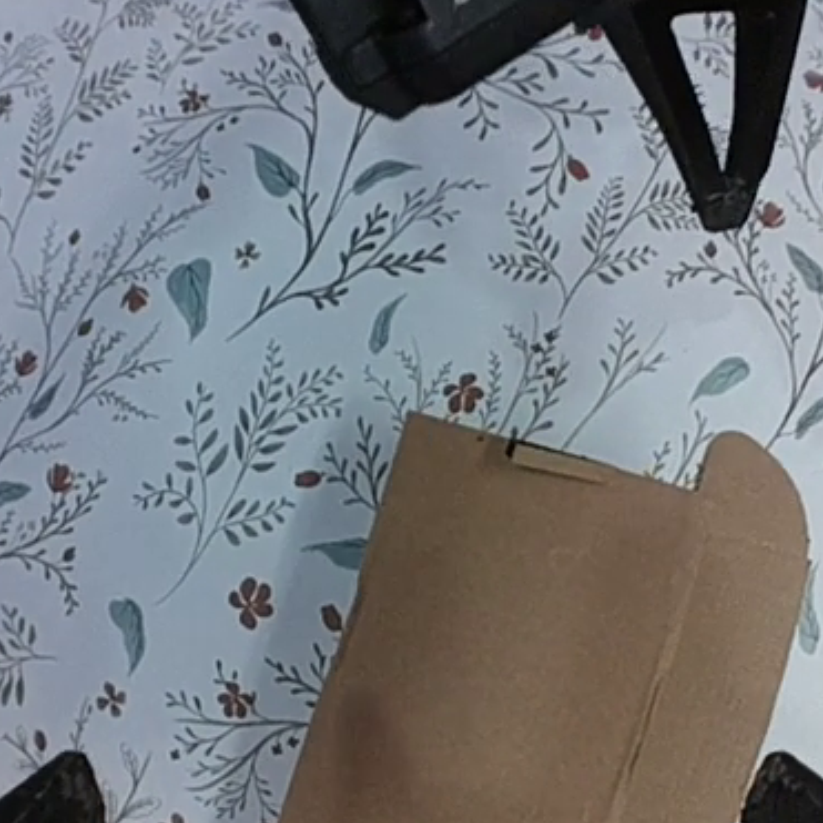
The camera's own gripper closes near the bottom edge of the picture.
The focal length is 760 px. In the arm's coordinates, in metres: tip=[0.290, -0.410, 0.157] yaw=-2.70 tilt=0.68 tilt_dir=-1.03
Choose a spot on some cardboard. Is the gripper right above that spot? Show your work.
Cardboard: pixel (540, 726)
Where the gripper would land: (453, 708)
Gap right in the picture ~ 0.023 m
Gap up in the picture ~ -0.005 m
Picture right, in the arm's axes = (cos(yaw), sin(yaw)) = (cos(-2.70), sin(-2.70)) = (-0.904, -0.427)
Picture up, in the arm's axes = (-sin(yaw), cos(yaw)) = (0.427, -0.904)
Move = gap right * picture right + gap up * picture up = 0.023 * (-0.904, -0.427) + (-0.005) * (0.427, -0.904) = (-0.023, -0.005) m
New position = tip + move = (0.290, -0.410) + (-0.023, -0.005) = (0.267, -0.415) m
Length of the move = sqrt((-0.023)**2 + (-0.005)**2) = 0.024 m
Lined up (within 0.02 m)? 0.024 >= 0.02, so no
